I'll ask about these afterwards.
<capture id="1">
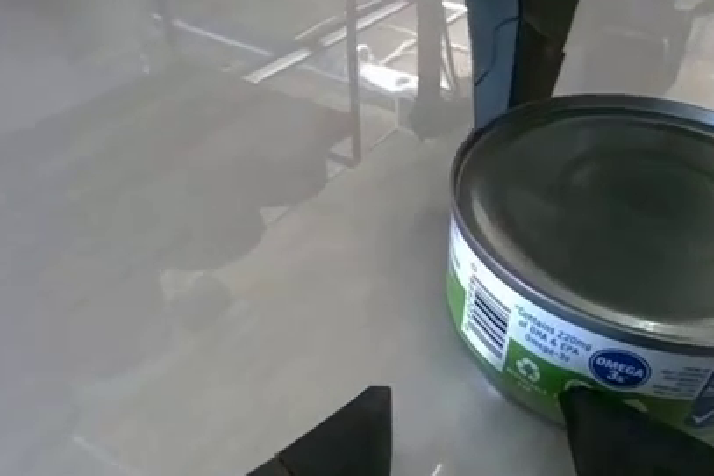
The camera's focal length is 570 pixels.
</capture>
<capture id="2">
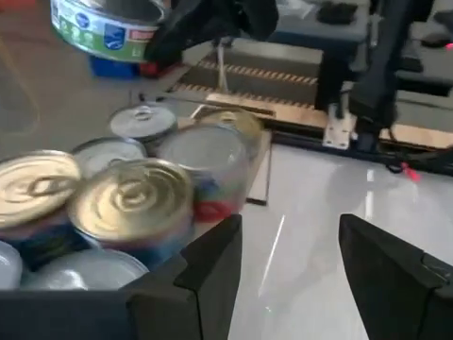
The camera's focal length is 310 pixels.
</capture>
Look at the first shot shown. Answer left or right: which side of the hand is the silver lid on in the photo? Right.
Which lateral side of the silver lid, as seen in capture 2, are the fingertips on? Right.
